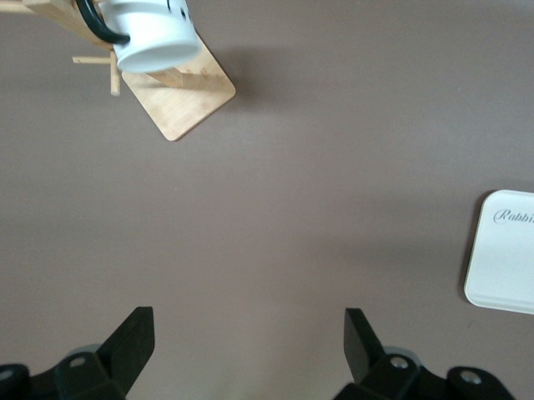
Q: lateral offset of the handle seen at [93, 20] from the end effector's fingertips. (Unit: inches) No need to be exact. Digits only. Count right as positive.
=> -6
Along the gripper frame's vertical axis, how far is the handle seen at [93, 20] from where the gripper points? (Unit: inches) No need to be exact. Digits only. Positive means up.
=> 9
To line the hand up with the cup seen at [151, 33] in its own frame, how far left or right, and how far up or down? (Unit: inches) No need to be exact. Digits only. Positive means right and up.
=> [-4, 8]
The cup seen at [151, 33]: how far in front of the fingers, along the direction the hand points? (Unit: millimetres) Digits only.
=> 167
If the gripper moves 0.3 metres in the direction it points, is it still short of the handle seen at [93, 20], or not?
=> no
